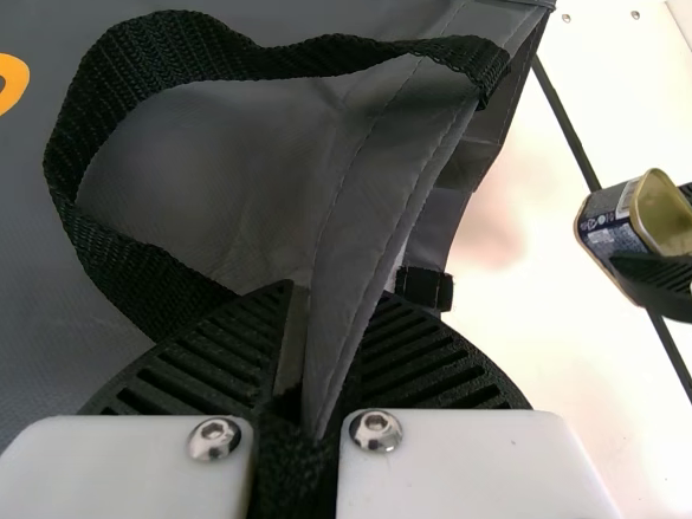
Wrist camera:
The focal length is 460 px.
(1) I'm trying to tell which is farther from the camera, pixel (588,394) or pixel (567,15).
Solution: Pixel (567,15).
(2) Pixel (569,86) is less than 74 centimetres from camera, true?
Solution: Yes.
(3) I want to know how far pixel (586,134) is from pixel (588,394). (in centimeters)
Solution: 28.1 centimetres.
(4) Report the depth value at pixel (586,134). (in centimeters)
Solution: 50.0 centimetres.
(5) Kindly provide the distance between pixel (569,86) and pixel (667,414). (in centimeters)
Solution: 35.6 centimetres.
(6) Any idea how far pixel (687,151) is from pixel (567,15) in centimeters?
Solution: 22.3 centimetres.
